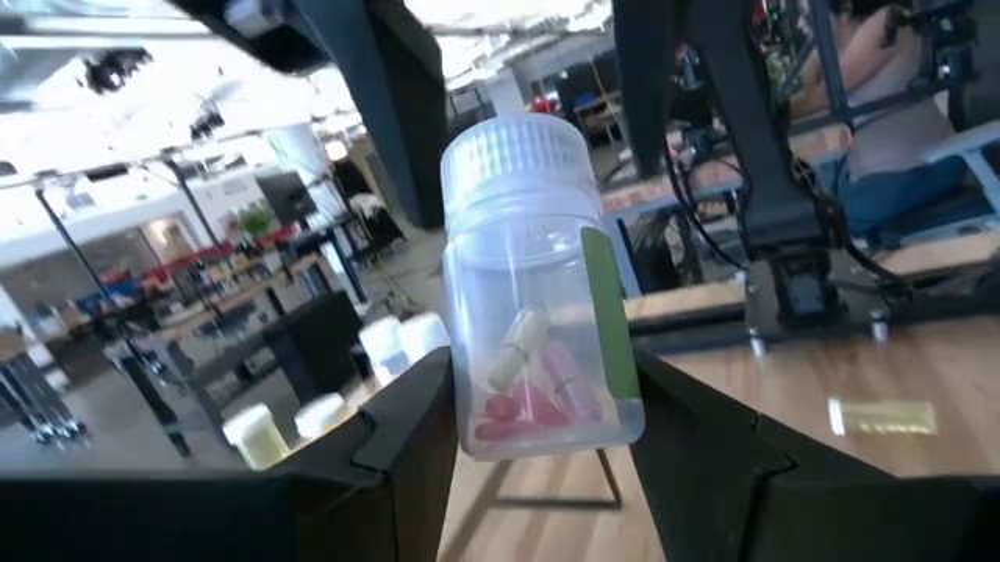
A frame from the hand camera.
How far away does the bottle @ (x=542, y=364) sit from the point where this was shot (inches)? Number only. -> 3.6
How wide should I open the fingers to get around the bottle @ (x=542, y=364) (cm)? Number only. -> 3.4
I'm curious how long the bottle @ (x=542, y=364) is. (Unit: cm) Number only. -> 6.8
